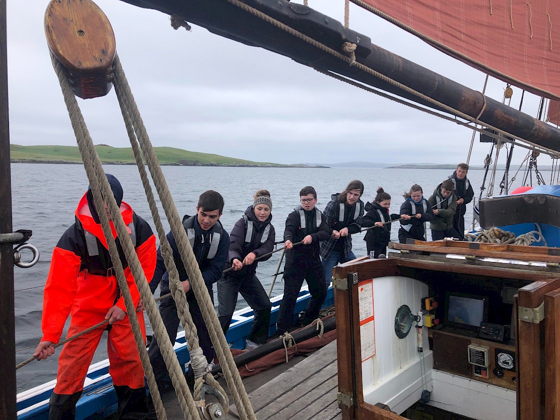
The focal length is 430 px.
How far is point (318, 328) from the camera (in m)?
5.199
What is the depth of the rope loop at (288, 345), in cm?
485.2
